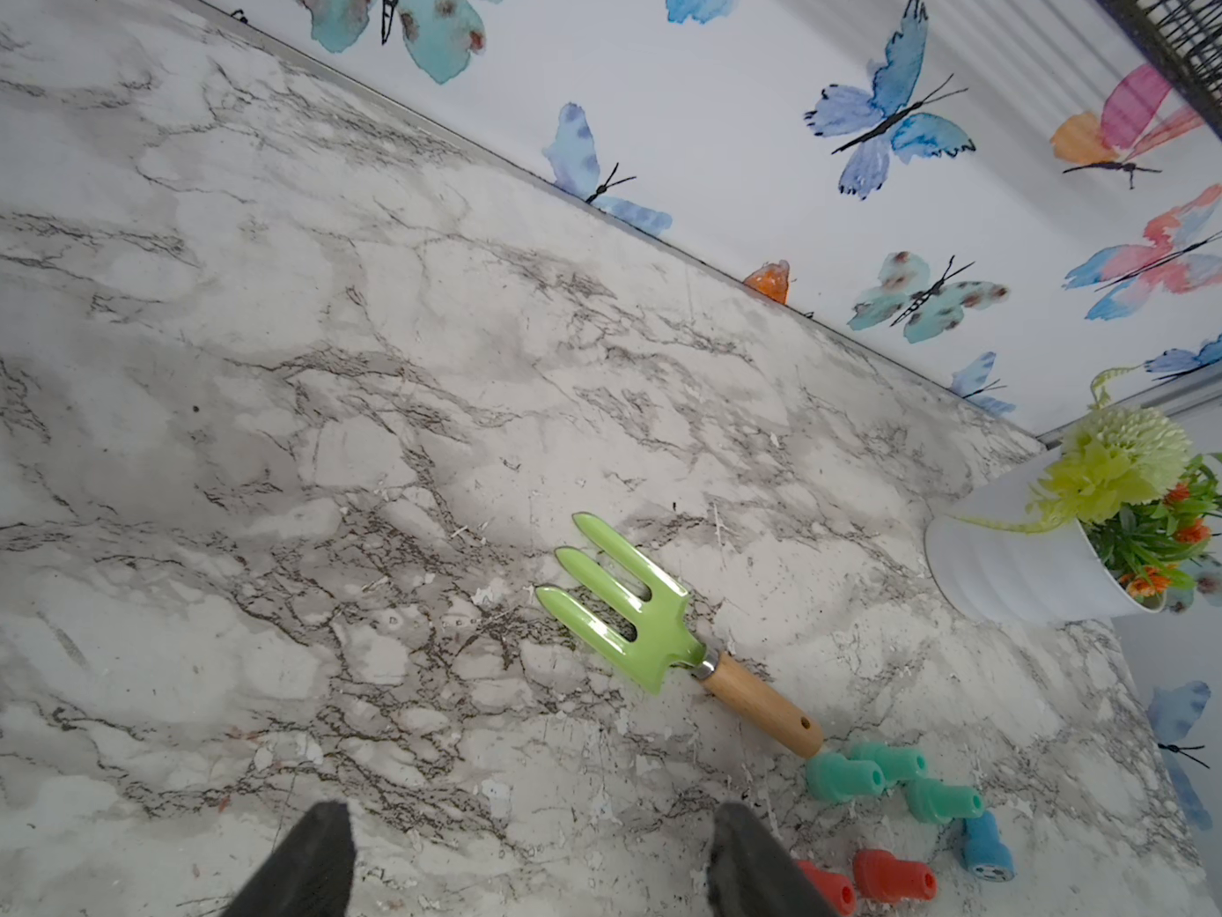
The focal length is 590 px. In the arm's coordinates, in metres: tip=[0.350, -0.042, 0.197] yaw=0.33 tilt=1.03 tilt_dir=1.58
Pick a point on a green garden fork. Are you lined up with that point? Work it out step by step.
Green garden fork: at (666, 646)
Spot straight below the gripper: (309, 822)
Error right in the picture ≈ 0.186 m
Error up in the picture ≈ 0.085 m
Picture right, in the arm's axes = (cos(yaw), sin(yaw)) = (cos(0.33), sin(0.33)) = (0.946, 0.324)
Picture up, in the arm's axes = (-sin(yaw), cos(yaw)) = (-0.324, 0.946)
Move = error right * picture right + error up * picture up = 0.186 * (0.946, 0.324) + 0.085 * (-0.324, 0.946) = (0.148, 0.141) m
Goal = tip + move = (0.350, -0.042) + (0.148, 0.141) = (0.498, 0.099) m
Distance to move = sqrt(0.148^2 + 0.141^2) = 0.204 m
Lined up (within 0.02 m)? 0.204 >= 0.02, so no
